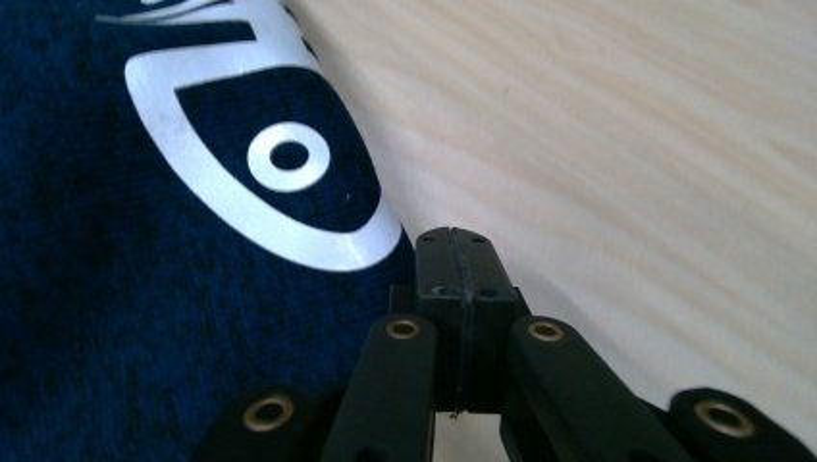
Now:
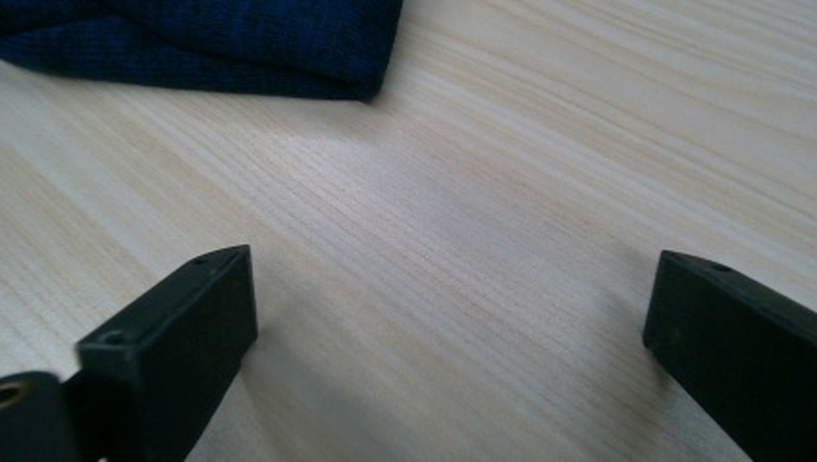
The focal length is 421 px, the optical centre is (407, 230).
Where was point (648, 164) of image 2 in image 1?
out of view
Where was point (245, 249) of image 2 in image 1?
on the gripper
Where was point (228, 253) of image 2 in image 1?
on the gripper
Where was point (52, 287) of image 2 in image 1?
out of view
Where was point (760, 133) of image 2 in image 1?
out of view
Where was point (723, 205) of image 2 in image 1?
out of view
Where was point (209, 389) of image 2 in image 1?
on the gripper
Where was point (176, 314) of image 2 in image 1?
on the gripper
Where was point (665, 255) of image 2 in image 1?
on the gripper
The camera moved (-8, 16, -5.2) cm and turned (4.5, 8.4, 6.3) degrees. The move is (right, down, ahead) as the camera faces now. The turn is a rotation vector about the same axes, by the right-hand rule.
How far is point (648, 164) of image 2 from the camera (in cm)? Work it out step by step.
Match in image 1: out of view, so can't triangulate
Estimated depth ≈ 12.4 cm
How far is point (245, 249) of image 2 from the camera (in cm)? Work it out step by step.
Match in image 1: it moves with the camera, so can't triangulate
Estimated depth ≈ 8.2 cm
